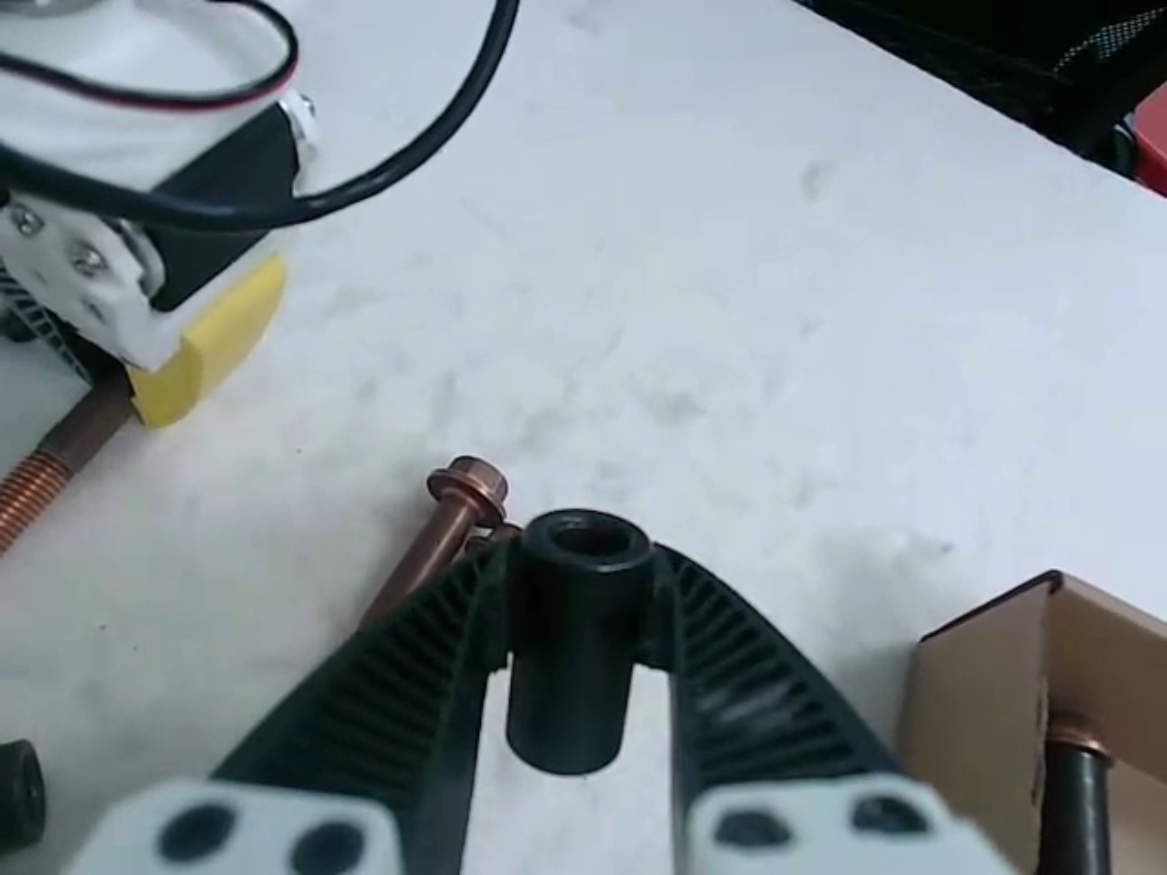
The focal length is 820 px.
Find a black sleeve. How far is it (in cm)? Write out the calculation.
Position in the image: (575, 679)
Opposite edges: (583, 774), (591, 512)
Apparent span = √((591 - 583)² + (774 - 512)²) = 262 px
Physical span ≈ 4.3 cm
Depth = focal length × physical span / apparent span = 820 × 4.3 / 262 = 13.5 cm
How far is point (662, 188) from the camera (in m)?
0.289
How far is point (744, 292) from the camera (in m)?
0.274
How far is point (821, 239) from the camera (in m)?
0.302
